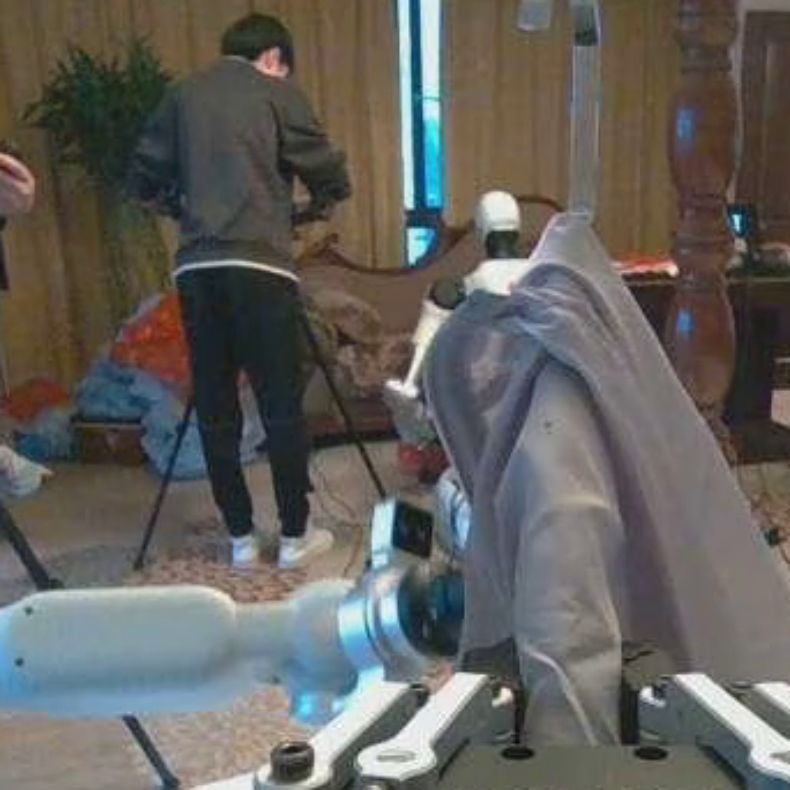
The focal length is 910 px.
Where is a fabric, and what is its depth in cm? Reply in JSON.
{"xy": [229, 139], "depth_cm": 251.5}
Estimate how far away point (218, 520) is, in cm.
318.2
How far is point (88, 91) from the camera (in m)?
3.980
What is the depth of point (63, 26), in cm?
416.5
